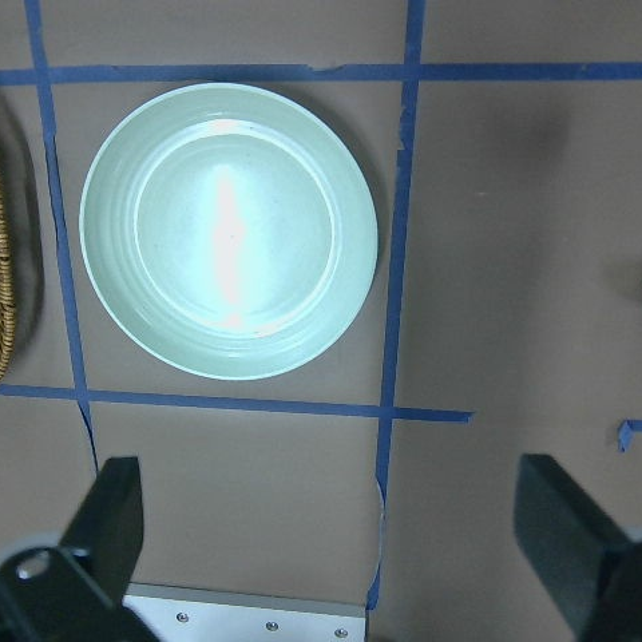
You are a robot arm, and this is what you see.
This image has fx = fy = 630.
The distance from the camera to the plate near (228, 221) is 42.1 centimetres.
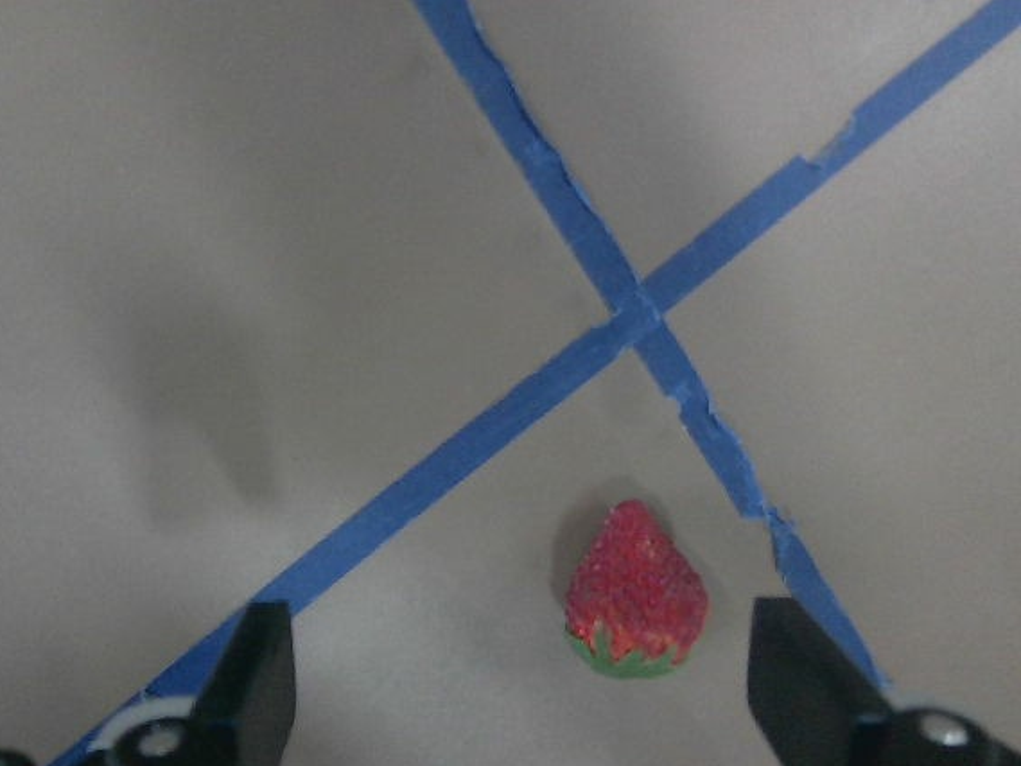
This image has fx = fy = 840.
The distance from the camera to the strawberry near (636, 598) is 17.8 centimetres.
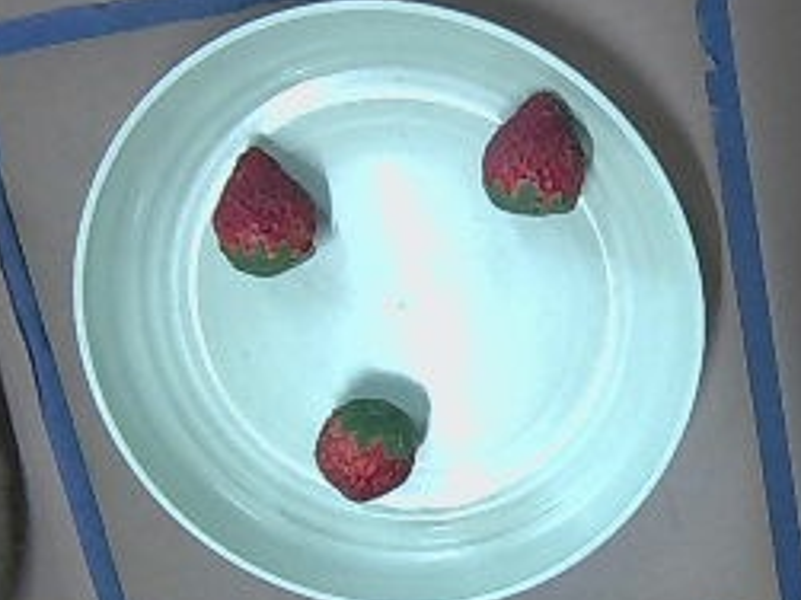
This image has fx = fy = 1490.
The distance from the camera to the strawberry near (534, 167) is 43.5 centimetres.
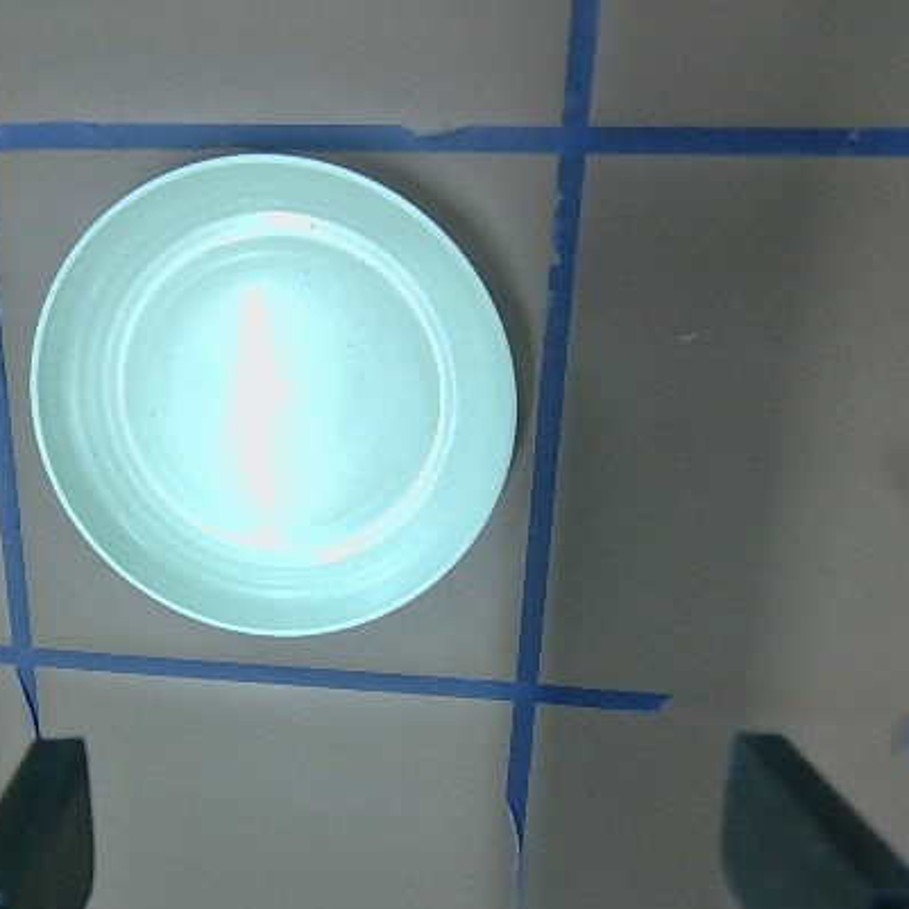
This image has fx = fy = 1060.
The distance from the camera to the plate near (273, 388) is 43.9 centimetres.
